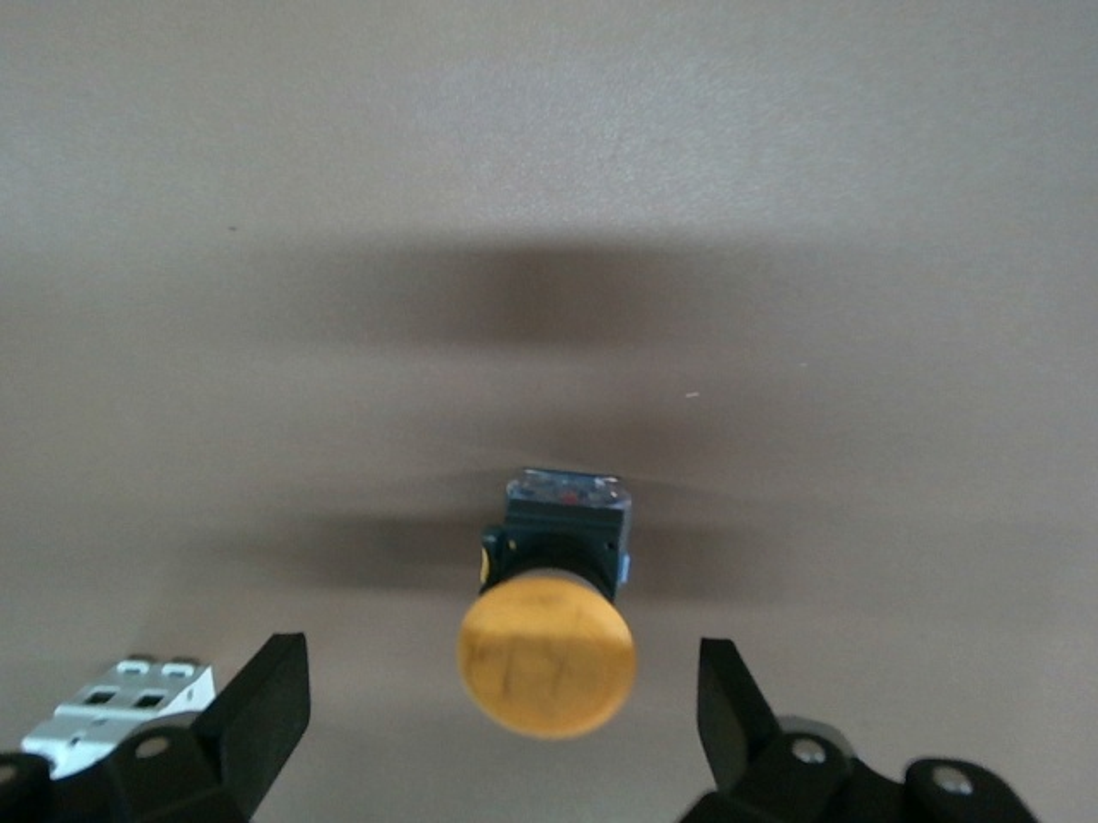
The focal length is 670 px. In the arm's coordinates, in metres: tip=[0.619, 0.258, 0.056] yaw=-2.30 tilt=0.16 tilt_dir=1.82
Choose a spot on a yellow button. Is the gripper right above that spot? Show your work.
Yellow button: at (546, 655)
Going straight down, the gripper lands at: (509, 655)
Offset right in the picture ≈ 0.011 m
Offset up in the picture ≈ 0.015 m
Picture right, in the arm's axes = (cos(yaw), sin(yaw)) = (cos(-2.30), sin(-2.30)) = (-0.666, -0.746)
Picture up, in the arm's axes = (-sin(yaw), cos(yaw)) = (0.746, -0.666)
Move = offset right * picture right + offset up * picture up = 0.011 * (-0.666, -0.746) + 0.015 * (0.746, -0.666) = (0.004, -0.018) m
Goal = tip + move = (0.619, 0.258) + (0.004, -0.018) = (0.623, 0.240) m
Length of the move = sqrt(0.004^2 + (-0.018)^2) = 0.018 m
Lined up (within 0.02 m)? 0.018 < 0.02, so yes
